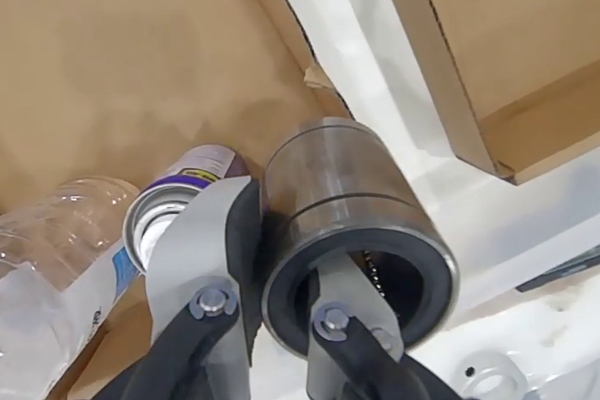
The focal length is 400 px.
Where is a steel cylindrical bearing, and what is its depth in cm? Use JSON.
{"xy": [353, 216], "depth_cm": 11.0}
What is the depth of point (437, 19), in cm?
15.7
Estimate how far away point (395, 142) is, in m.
0.239
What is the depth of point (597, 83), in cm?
21.2
